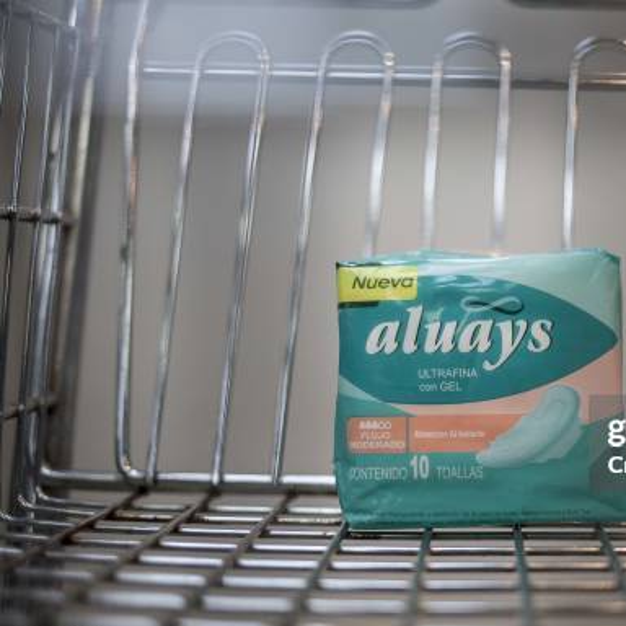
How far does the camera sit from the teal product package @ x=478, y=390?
561 mm.

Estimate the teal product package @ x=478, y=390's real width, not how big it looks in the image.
105 mm.

